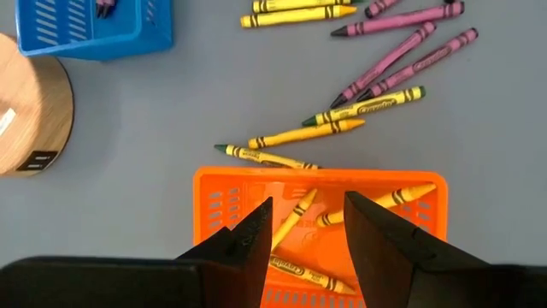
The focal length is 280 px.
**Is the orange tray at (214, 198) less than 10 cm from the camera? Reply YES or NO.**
NO

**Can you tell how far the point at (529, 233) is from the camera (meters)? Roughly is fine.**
roughly 0.19 m

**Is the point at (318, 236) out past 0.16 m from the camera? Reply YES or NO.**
YES

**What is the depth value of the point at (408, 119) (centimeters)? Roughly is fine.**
roughly 21 cm

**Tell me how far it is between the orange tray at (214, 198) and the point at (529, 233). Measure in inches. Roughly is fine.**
roughly 9 in

